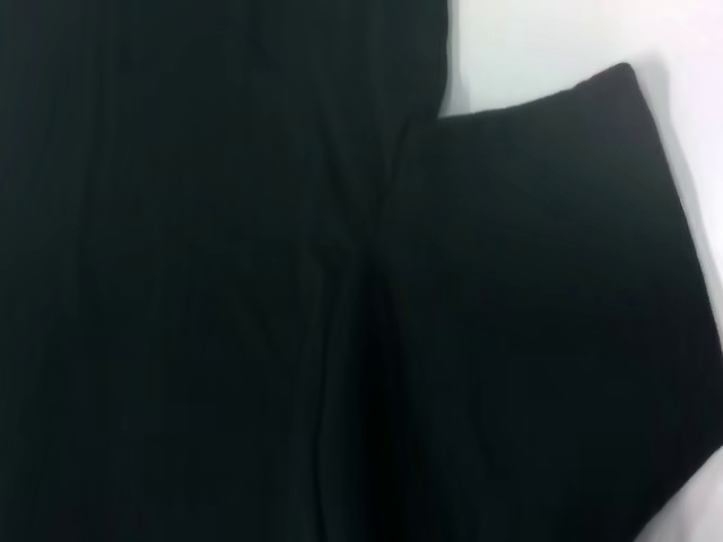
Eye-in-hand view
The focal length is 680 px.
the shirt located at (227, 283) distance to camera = 32.0 centimetres.
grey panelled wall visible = No.
